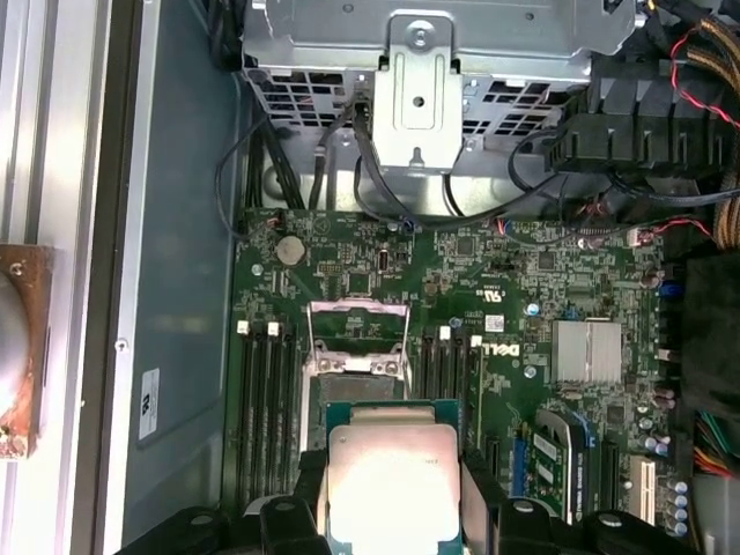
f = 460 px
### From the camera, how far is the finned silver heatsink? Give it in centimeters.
about 31.2 cm

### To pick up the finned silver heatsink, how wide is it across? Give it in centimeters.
about 4.6 cm

